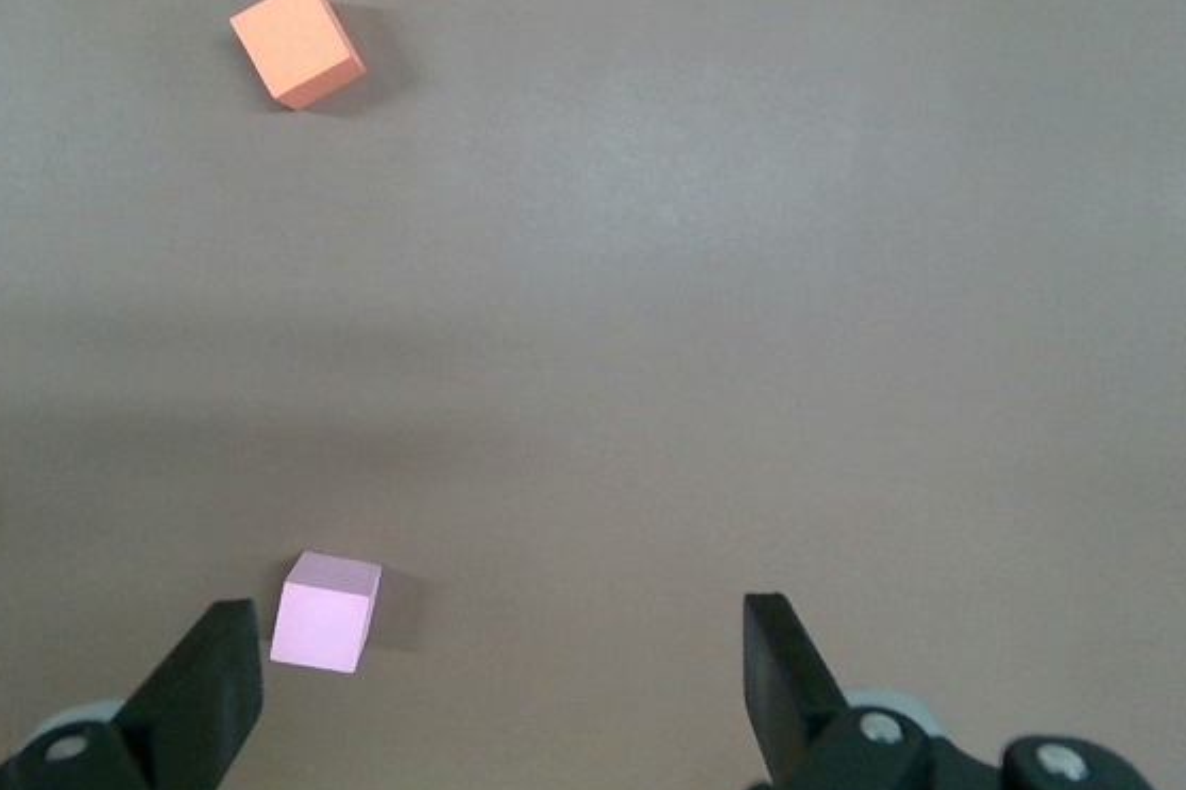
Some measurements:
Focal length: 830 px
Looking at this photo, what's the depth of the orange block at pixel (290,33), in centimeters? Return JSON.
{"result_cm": 55.1}

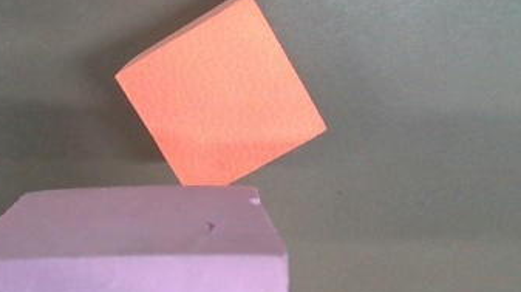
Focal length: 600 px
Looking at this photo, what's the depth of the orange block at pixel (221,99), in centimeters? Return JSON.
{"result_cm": 22.7}

